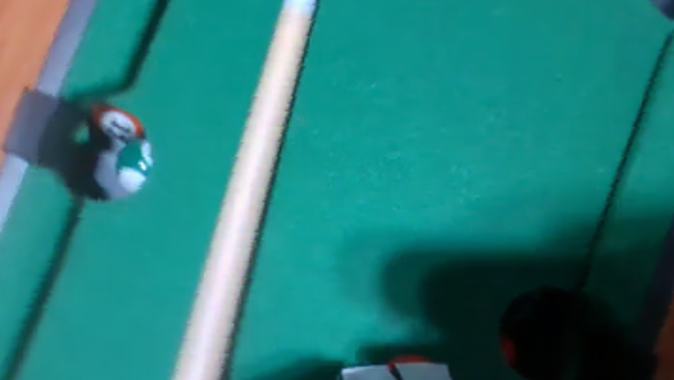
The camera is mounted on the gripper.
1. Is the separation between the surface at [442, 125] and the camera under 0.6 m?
yes
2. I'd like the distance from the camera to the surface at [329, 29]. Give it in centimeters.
31.2 cm
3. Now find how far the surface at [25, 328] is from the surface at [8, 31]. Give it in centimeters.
13.8 cm
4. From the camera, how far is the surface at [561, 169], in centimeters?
31.5 cm
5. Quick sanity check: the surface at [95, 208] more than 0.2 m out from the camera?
yes
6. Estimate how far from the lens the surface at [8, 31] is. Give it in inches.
13.9 in
